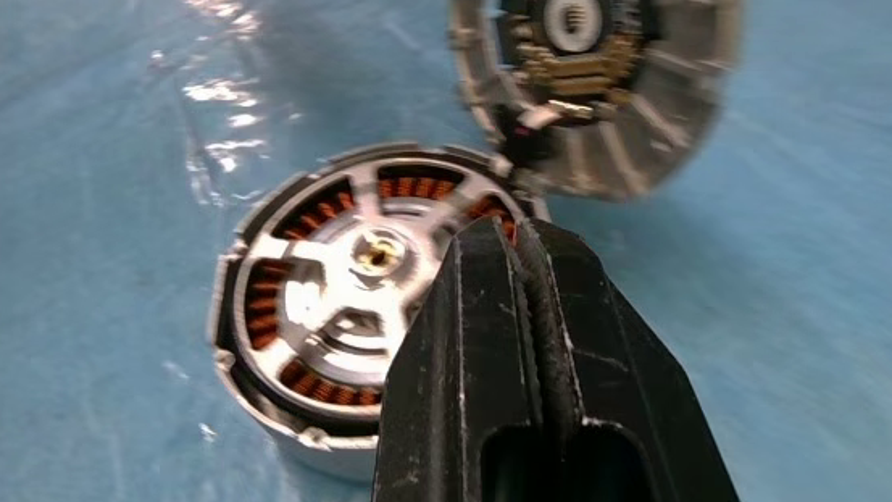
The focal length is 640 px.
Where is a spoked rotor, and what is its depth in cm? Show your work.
Position in the image: (350, 268)
Edges: (258, 420), (433, 148)
Size in pixels = √((433 - 258)² + (420 - 148)²) = 323 px
Physical size ≈ 9.2 cm
Distance from the camera = focal length · physical size / size in pixels = 640 · 9.2 / 323 = 18.2 cm
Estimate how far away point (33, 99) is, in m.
0.296
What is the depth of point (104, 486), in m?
0.169
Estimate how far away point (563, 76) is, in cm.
16.7
